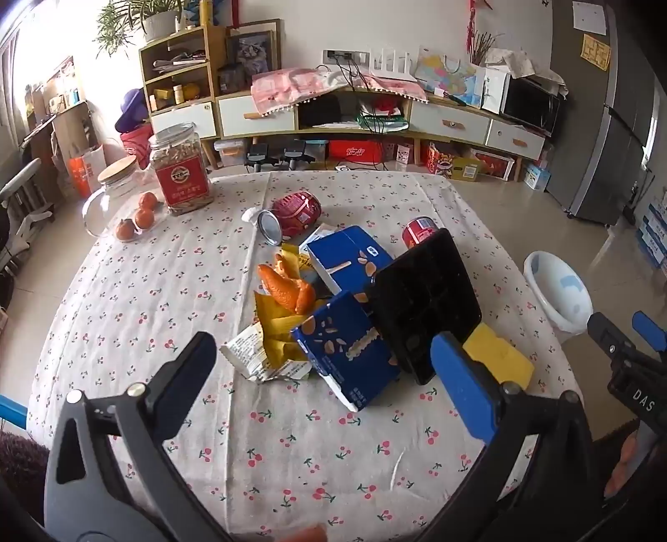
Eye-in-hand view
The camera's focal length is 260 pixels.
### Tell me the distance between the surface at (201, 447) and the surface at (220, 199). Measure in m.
It comes to 0.396 metres.

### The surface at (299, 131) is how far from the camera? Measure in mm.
It's about 1111 millimetres away.

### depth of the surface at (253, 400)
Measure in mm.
204 millimetres or so.

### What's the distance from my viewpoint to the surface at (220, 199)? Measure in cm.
Its depth is about 43.4 centimetres.

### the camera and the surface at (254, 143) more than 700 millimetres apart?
yes

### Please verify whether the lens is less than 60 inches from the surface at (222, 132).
yes

